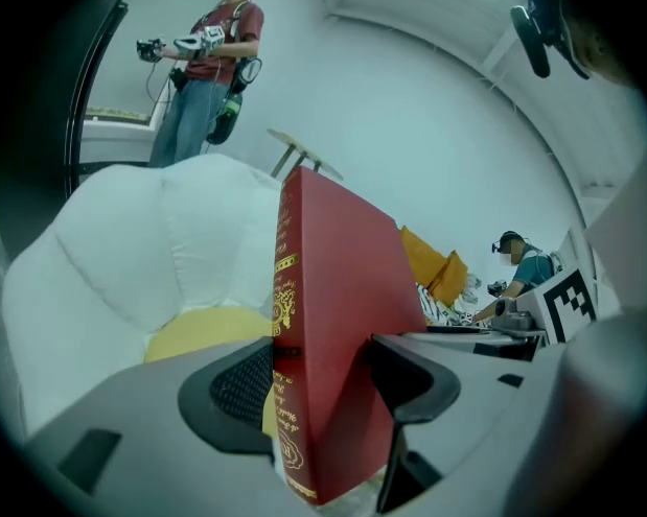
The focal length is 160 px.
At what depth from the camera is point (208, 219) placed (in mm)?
308

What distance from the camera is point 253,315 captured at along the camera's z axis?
425mm

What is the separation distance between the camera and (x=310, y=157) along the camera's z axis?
0.78 m

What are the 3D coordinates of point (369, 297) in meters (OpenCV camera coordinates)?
(0.033, 0.028, 0.108)

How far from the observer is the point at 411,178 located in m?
1.25

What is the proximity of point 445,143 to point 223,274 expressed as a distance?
1.91 m

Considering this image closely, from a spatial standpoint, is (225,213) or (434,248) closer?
(225,213)

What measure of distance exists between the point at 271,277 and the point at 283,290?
374mm

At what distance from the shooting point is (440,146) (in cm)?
107.2

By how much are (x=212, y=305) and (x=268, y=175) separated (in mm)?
398

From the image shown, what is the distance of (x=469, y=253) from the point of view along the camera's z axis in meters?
1.24

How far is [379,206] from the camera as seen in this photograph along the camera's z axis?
1.41 meters

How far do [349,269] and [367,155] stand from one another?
5.284 feet

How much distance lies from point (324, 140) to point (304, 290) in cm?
177.0

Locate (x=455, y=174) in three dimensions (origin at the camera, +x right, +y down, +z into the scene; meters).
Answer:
(1.227, -0.776, 1.105)

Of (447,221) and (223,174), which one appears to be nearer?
(223,174)

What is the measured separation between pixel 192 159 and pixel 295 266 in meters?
0.42

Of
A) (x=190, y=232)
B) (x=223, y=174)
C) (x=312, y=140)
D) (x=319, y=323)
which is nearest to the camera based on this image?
(x=319, y=323)

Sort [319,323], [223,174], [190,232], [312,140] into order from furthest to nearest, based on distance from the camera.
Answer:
[312,140], [223,174], [190,232], [319,323]

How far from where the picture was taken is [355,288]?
10.4 cm

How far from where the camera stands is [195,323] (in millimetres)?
303

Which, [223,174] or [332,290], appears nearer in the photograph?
[332,290]

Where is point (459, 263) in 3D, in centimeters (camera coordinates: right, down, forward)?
(125.3, 5.2, 118.9)
